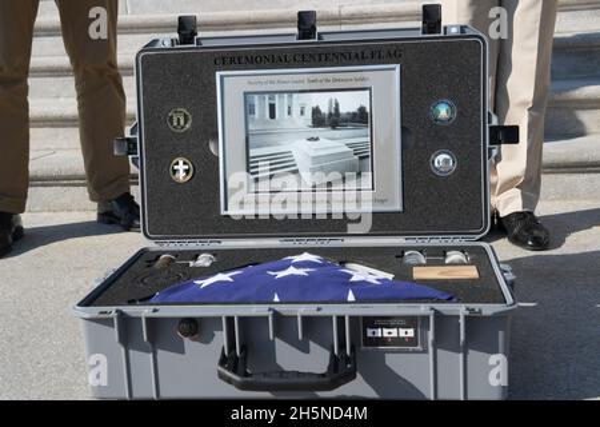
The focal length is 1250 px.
depth to the gray hard case located at (299, 327) ... 2.0 metres
the open case lid located at (382, 143) to the black dress shoe located at (526, 231) straight line ... 0.6 metres
depth to the folded american flag located at (295, 286) ... 2.1 metres
the black dress shoe located at (526, 231) distance from viewpoint ... 2.9 metres
the open case lid located at (382, 143) depth (from camera) ... 2.5 metres
estimated depth of the framed photograph located at (310, 140) ... 2.5 metres
direct distance the framed photograph located at (310, 140)–the gray hard case located at (299, 327) ... 0.6 metres
the surface at (375, 208) camera range ... 2.5 metres
